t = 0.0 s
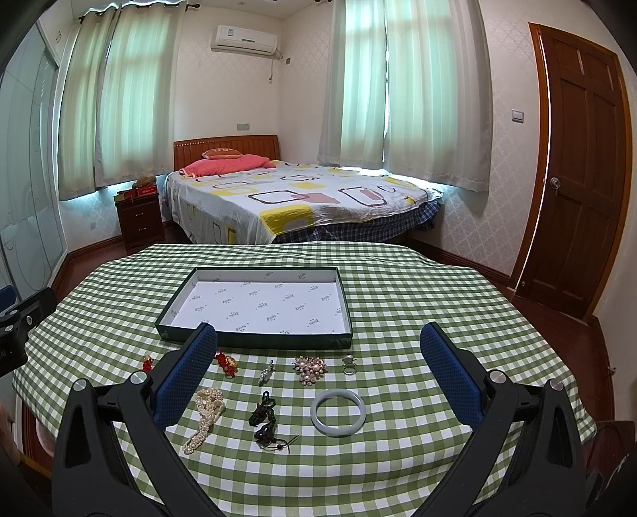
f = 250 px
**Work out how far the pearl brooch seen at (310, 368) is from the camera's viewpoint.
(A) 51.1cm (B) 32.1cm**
B

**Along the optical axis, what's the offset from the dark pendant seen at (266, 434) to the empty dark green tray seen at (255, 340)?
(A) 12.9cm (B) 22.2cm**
A

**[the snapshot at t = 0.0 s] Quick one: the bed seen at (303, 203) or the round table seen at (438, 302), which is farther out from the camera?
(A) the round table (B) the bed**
B

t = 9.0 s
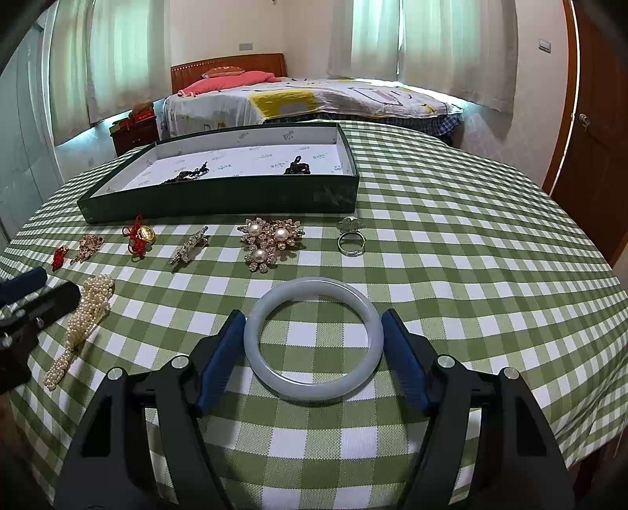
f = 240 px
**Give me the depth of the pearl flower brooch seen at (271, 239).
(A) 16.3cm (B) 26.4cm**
A

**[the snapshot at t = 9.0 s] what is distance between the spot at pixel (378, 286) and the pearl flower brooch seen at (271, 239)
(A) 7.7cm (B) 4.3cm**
A

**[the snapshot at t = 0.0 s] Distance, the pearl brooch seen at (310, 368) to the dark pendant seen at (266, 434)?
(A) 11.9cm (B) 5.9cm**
A

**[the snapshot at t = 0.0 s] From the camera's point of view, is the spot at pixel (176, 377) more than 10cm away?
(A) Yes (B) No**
B

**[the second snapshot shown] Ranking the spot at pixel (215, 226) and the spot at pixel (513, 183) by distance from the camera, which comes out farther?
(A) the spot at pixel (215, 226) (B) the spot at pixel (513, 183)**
B

